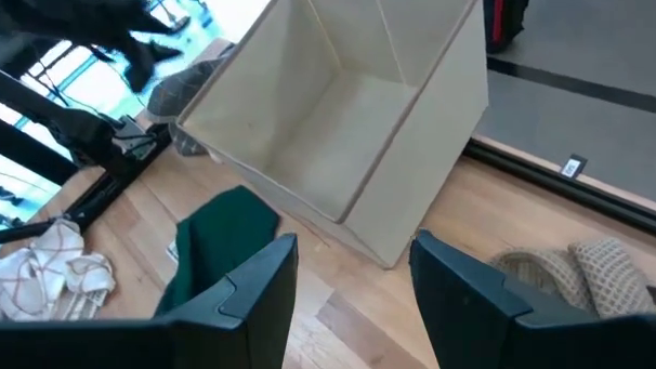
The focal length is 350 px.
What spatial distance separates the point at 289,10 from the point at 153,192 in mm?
456

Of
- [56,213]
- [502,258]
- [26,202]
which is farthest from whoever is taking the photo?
[26,202]

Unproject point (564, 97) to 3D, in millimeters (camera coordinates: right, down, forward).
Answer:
(951, -348, 1415)

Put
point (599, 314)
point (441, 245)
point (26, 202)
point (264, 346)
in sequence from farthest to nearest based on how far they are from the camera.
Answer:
point (26, 202), point (599, 314), point (441, 245), point (264, 346)

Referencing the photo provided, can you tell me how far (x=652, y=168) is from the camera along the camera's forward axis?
1180mm

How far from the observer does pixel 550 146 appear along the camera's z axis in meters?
1.329

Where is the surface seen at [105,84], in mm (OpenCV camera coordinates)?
(-1704, -762, 2652)

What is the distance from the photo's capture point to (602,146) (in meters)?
1.268

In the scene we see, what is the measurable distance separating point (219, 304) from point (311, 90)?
1.948 feet

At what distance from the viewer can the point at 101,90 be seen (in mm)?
2618

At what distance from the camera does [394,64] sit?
0.566m

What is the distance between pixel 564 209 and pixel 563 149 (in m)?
1.045

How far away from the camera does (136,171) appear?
75.9 cm

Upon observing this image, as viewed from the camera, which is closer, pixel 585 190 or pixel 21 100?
pixel 585 190

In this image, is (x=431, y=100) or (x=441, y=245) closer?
(x=441, y=245)

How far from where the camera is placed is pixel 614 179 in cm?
119.8

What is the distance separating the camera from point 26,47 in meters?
0.865

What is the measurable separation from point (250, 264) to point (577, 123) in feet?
5.281

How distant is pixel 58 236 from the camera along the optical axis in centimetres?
67.2

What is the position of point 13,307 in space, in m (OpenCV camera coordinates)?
(-0.564, 0.221, 0.614)

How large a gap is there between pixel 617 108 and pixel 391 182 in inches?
56.56

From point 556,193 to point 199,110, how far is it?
1.592ft

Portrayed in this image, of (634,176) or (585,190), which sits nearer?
(585,190)
